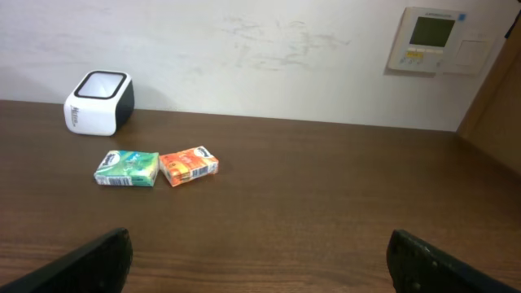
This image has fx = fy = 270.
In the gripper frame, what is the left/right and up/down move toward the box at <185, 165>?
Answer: left 108 mm, down 116 mm
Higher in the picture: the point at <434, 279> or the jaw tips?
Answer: the jaw tips
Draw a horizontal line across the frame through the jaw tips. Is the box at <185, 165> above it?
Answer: yes
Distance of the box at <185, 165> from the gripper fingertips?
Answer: 309 mm
